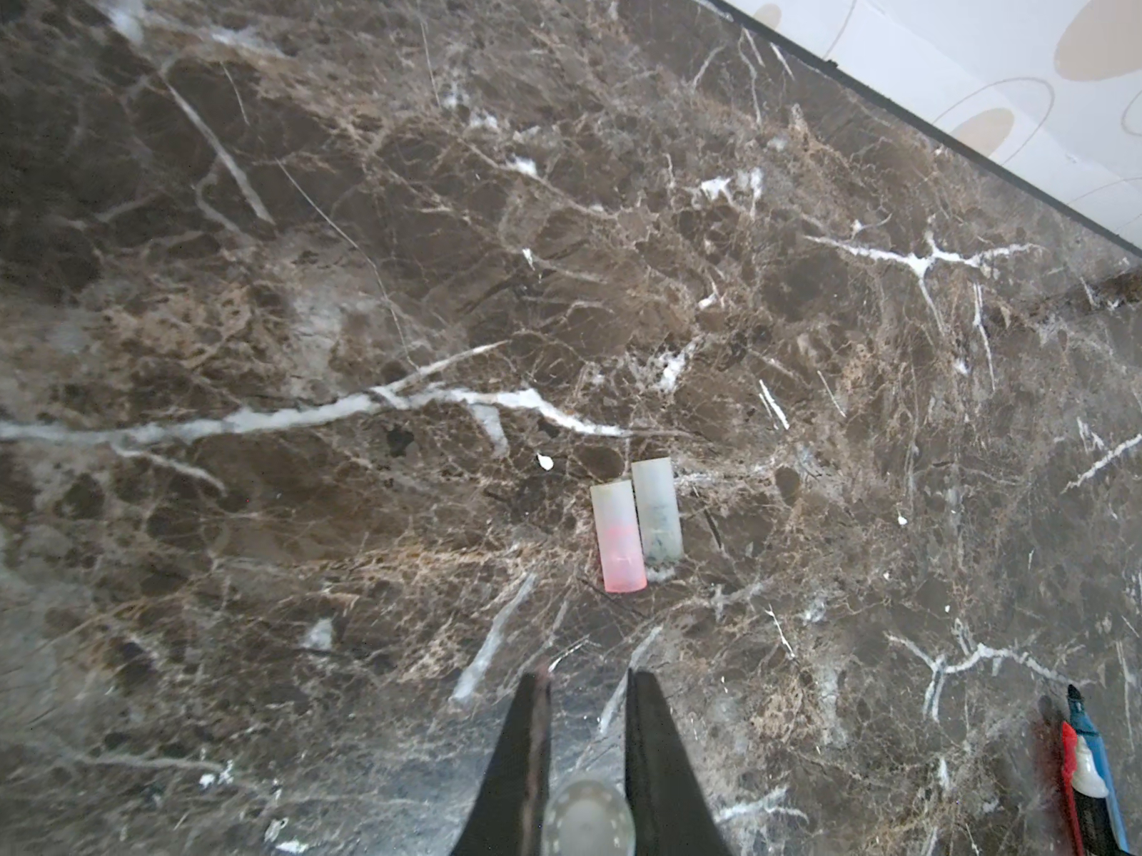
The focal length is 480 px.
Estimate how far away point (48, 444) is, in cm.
11.6
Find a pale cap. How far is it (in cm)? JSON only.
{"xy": [587, 817], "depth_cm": 6.3}
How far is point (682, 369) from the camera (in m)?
0.21
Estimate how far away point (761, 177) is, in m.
0.24
